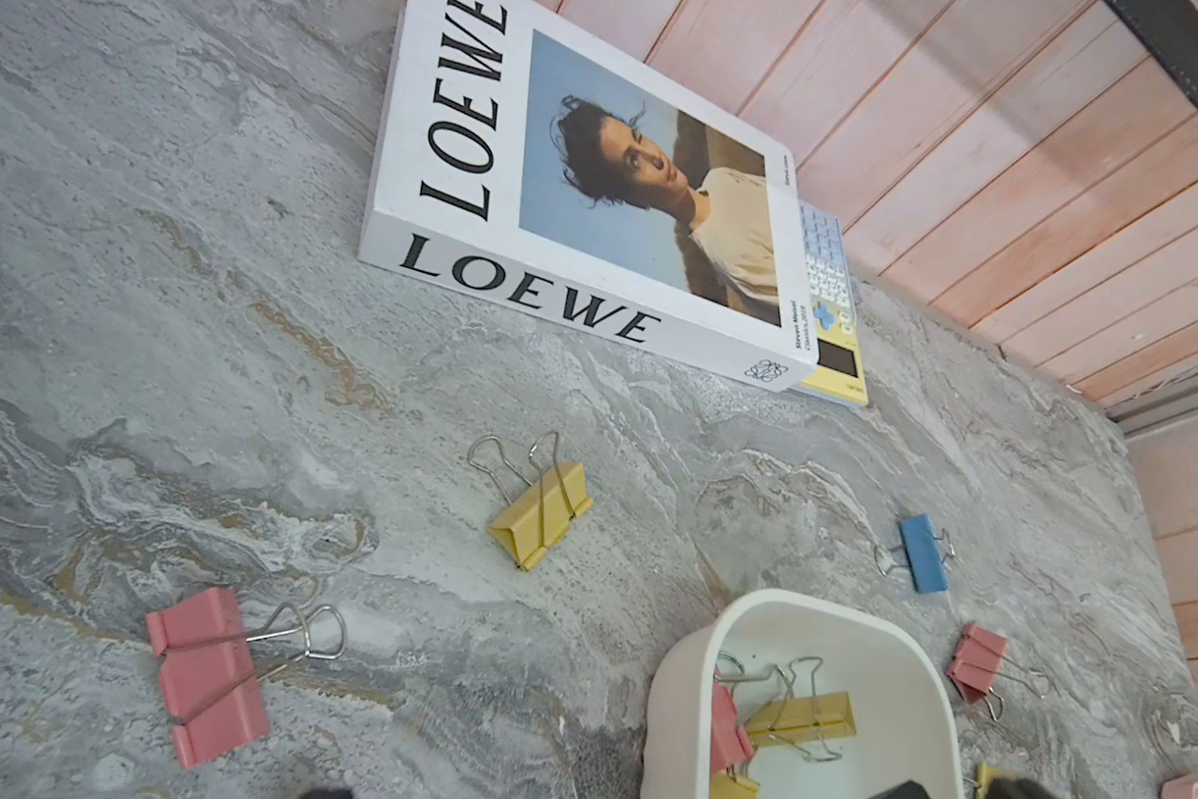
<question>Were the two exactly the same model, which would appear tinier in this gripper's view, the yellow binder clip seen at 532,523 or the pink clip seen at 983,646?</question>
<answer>the pink clip</answer>
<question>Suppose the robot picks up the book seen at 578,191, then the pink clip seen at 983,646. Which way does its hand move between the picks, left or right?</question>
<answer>right</answer>
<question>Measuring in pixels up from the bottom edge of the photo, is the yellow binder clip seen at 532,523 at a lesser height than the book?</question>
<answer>yes</answer>
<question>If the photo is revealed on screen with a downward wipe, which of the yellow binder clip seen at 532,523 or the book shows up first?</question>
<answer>the book</answer>
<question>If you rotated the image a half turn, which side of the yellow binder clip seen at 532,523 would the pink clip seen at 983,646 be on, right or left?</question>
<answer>left</answer>
